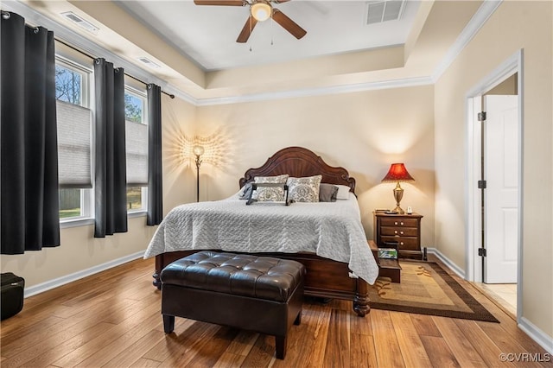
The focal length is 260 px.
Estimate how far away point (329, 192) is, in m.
3.71
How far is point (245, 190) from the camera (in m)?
3.88
